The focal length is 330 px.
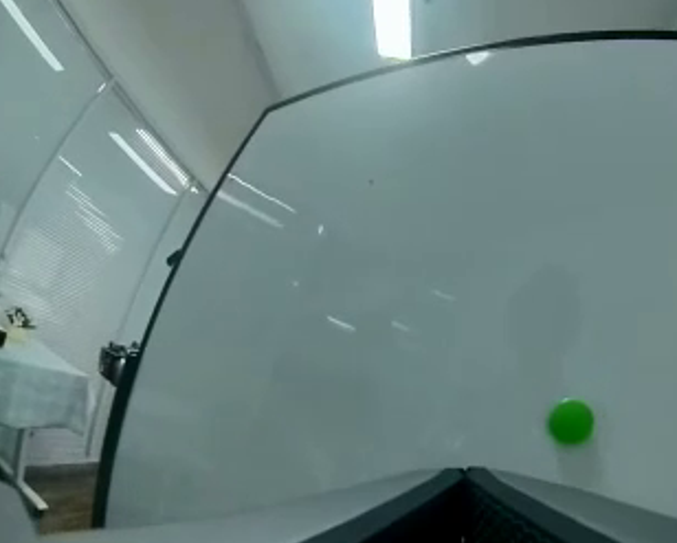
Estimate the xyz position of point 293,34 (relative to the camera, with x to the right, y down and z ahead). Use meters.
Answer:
(-0.484, -1.913, 2.582)

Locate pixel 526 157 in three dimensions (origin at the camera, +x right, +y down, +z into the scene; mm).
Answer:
(176, -120, 285)

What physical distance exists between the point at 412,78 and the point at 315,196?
0.803 ft

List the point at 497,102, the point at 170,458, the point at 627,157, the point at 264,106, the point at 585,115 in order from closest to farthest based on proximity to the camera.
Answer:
the point at 627,157, the point at 585,115, the point at 497,102, the point at 170,458, the point at 264,106

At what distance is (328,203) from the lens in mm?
438

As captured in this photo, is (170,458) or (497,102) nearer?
(497,102)

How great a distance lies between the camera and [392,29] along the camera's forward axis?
5.163 feet

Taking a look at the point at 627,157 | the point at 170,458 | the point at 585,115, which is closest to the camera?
the point at 627,157

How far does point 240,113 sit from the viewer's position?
3.23 m

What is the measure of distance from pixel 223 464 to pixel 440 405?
0.872 feet

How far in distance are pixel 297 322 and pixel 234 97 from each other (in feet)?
10.94

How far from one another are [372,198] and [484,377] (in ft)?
0.81

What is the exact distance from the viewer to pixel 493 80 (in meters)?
0.38

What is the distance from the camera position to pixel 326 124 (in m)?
0.56

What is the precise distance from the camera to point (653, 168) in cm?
19.7

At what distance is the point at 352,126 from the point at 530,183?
1.035ft

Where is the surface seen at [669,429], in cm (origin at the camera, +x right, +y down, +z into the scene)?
(19.4, 9.8, 12.0)

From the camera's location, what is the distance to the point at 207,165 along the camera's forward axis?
3165mm

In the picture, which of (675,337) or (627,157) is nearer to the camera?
(675,337)

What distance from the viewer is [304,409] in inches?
12.20

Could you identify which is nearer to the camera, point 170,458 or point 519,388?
point 519,388

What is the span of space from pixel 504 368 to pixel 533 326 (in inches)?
1.52

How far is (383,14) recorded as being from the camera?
4.960ft
